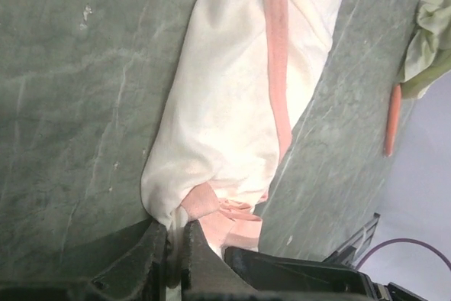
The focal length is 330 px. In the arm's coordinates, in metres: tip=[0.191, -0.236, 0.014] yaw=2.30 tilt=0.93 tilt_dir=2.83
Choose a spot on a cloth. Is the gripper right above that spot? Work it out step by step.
Cloth: pixel (449, 18)
Where the gripper would land: (165, 217)
Gap right in the image: about 0.404 m
Gap up in the image: about 0.088 m
Image right, in the arm's axes = (cos(yaw), sin(yaw)) = (cos(2.30), sin(2.30)) = (-0.666, 0.746)
Image up, in the arm's axes = (-sin(yaw), cos(yaw)) = (-0.746, -0.666)
Move = gap right * image right + gap up * image up = 0.404 * (-0.666, 0.746) + 0.088 * (-0.746, -0.666) = (-0.335, 0.243) m
Target = tip + move = (0.191, -0.236) + (-0.335, 0.243) = (-0.144, 0.007) m
Length of the move = sqrt((-0.335)^2 + 0.243^2) = 0.414 m
Lined up (within 0.02 m)? 0.414 >= 0.02, so no
